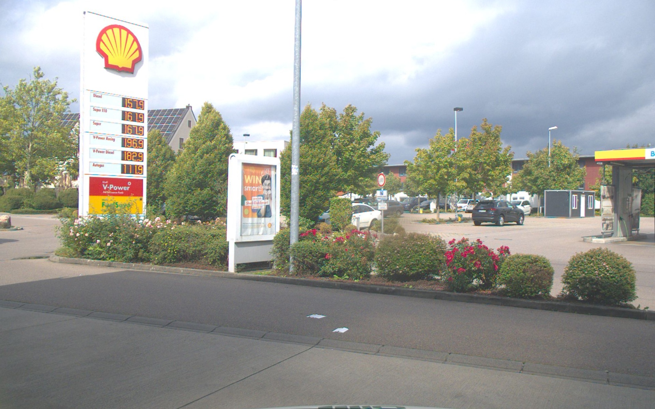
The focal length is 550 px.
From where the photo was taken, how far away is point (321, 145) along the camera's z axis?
27127mm

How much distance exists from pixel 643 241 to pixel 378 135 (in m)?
14.1

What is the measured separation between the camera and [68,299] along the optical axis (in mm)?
9100

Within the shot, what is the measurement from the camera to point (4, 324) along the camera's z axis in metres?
7.37

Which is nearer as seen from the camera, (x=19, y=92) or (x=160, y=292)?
(x=160, y=292)

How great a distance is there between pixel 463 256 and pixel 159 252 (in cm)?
771

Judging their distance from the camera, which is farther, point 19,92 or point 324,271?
point 19,92

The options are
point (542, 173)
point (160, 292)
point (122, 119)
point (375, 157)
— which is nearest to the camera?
point (160, 292)

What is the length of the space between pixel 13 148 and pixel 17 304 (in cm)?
5769

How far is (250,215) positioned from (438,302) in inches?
228

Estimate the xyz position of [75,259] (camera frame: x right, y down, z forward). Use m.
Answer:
(-6.87, 1.50, 14.72)

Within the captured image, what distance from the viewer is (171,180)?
33.3m

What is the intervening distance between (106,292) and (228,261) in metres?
3.95

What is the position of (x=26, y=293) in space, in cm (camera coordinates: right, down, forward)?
(-547, 157, 985)

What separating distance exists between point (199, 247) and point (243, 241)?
130cm

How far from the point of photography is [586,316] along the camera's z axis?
306 inches

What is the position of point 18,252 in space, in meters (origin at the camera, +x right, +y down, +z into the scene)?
(-10.55, 1.64, 18.51)

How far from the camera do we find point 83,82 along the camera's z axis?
1680 cm

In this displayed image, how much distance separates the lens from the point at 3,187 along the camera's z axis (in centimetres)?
6336

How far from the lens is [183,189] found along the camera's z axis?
32.6 metres

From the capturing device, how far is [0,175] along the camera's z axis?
78.0 m

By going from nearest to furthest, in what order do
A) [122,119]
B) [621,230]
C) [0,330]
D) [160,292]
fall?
[0,330], [160,292], [122,119], [621,230]

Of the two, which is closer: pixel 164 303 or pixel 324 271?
pixel 164 303
